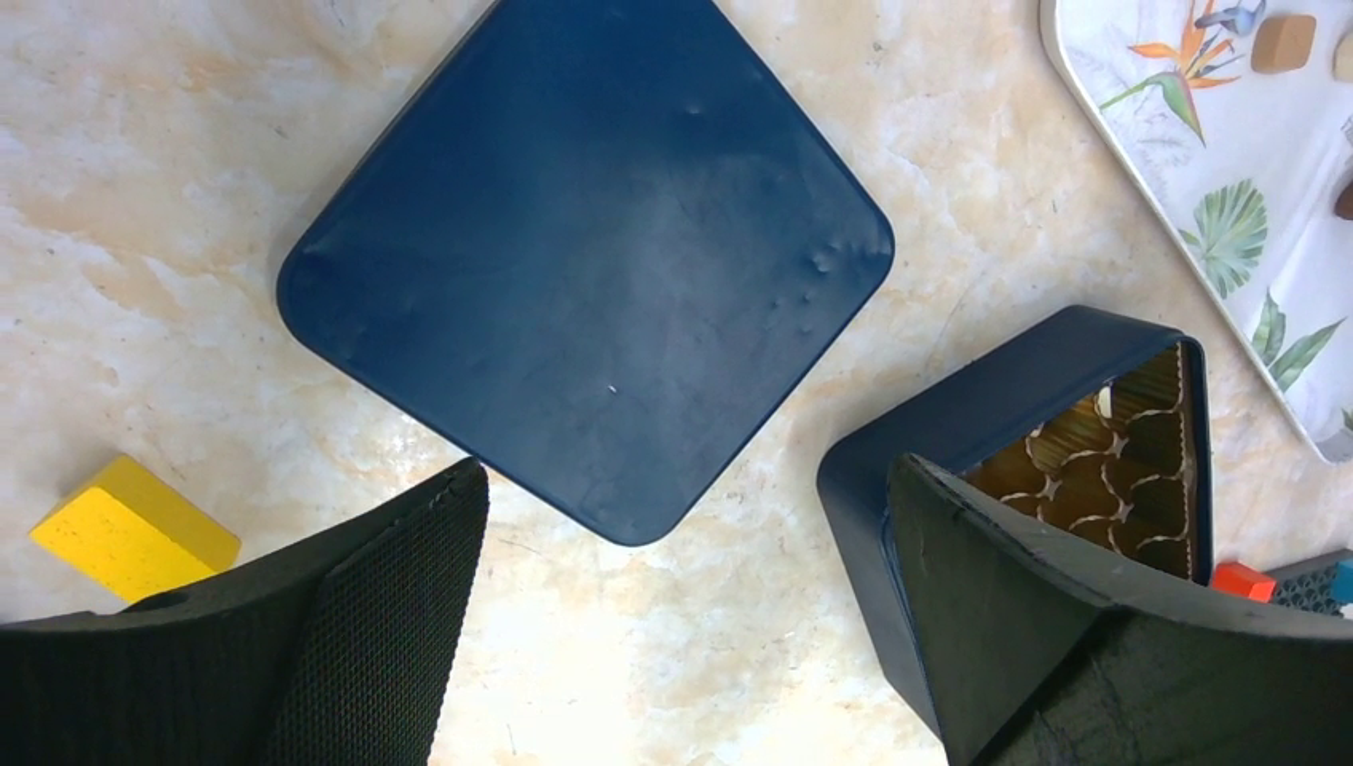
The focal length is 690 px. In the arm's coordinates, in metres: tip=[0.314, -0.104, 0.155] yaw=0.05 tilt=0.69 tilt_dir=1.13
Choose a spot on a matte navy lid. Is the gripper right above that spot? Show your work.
Matte navy lid: pixel (589, 262)
Spot straight below the gripper: (565, 346)
Offset right in the picture ≈ 0.011 m
Offset up in the picture ≈ 0.032 m
Picture right, in the arm's axes = (cos(yaw), sin(yaw)) = (cos(0.05), sin(0.05)) = (0.999, 0.050)
Picture up, in the arm's axes = (-sin(yaw), cos(yaw)) = (-0.050, 0.999)
Move = offset right × picture right + offset up × picture up = 0.011 × (0.999, 0.050) + 0.032 × (-0.050, 0.999) = (0.009, 0.033) m
New position = tip + move = (0.314, -0.104) + (0.009, 0.033) = (0.323, -0.071) m
Distance to move = √(0.009² + 0.033²) = 0.034 m
Lined up (within 0.02 m)? 0.034 ≥ 0.02, so no
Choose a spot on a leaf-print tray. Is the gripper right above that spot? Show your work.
Leaf-print tray: pixel (1227, 136)
Spot straight below the gripper: (565, 346)
Offset right in the picture ≈ 0.350 m
Offset up in the picture ≈ 0.088 m
Picture right, in the arm's axes = (cos(yaw), sin(yaw)) = (cos(0.05), sin(0.05)) = (0.999, 0.050)
Picture up, in the arm's axes = (-sin(yaw), cos(yaw)) = (-0.050, 0.999)
Move = offset right × picture right + offset up × picture up = 0.350 × (0.999, 0.050) + 0.088 × (-0.050, 0.999) = (0.345, 0.105) m
New position = tip + move = (0.314, -0.104) + (0.345, 0.105) = (0.659, 0.001) m
Distance to move = √(0.345² + 0.105²) = 0.361 m
Lined up (within 0.02 m)? 0.361 ≥ 0.02, so no
